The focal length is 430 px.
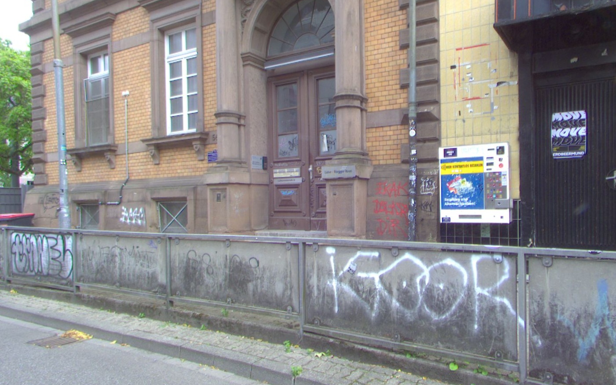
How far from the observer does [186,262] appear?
210 inches

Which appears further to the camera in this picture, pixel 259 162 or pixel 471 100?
pixel 259 162

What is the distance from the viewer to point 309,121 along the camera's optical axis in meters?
8.36

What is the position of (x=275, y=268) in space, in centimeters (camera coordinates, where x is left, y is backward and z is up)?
(33, -447, -75)

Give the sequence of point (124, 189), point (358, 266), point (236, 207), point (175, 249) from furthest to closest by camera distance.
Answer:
point (124, 189) → point (236, 207) → point (175, 249) → point (358, 266)

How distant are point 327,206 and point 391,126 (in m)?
1.62

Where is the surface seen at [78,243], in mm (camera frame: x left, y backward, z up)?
(3338, -6621, -715)

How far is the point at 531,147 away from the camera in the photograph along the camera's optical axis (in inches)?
224

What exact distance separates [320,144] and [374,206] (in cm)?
198

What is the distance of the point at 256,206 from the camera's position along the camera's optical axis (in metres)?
8.56

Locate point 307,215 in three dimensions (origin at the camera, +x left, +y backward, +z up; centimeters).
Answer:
(0, -837, -44)

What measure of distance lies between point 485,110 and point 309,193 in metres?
3.54

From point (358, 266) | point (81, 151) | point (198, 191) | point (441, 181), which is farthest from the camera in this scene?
point (81, 151)

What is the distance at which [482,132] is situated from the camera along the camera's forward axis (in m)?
6.06

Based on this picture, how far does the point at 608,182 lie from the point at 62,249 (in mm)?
7846

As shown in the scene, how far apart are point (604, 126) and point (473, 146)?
1.66m

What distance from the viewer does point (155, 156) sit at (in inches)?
393

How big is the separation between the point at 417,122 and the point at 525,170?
1.68 metres

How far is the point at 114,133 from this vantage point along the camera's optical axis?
426 inches

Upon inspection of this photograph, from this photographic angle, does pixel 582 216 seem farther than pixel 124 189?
No

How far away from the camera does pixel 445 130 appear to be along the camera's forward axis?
6392 mm

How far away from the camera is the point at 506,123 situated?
19.4ft
